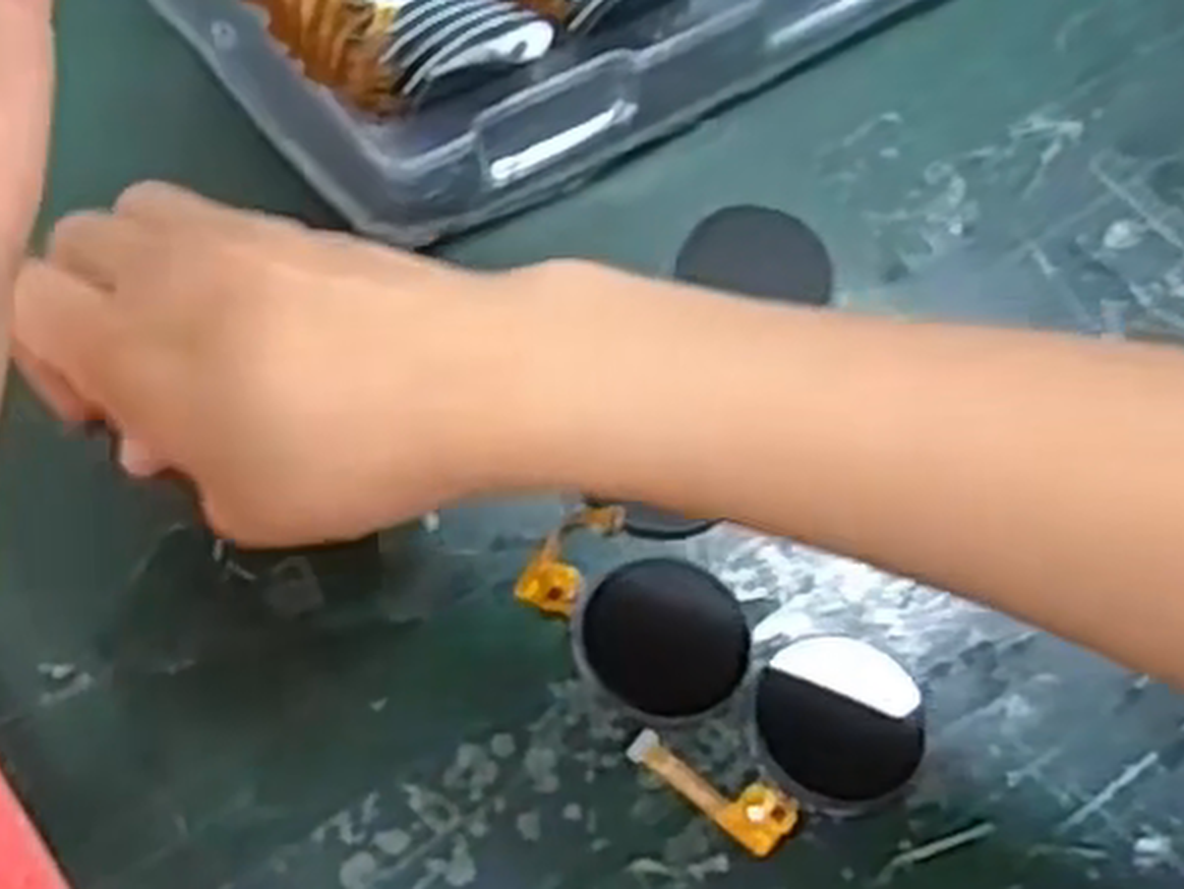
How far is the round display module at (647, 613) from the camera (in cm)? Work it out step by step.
Edge pixels: (551, 533), (727, 701)
Actual size: about 5.7 cm
Size in pixels = sqrt((727 - 551)^2 + (701 - 533)^2) = 243 px
Focal length: about 1560 px
Distance from the camera = focal length * actual size / size in pixels = 1560 * 5.7 / 243 = 36.6 cm
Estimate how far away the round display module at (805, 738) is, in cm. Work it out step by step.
Edge pixels: (694, 806), (912, 678)
Actual size: about 5.8 cm
Size in pixels = sqrt((912 - 694)^2 + (806 - 678)^2) = 253 px
Distance from the camera = focal length * actual size / size in pixels = 1560 * 5.8 / 253 = 35.8 cm
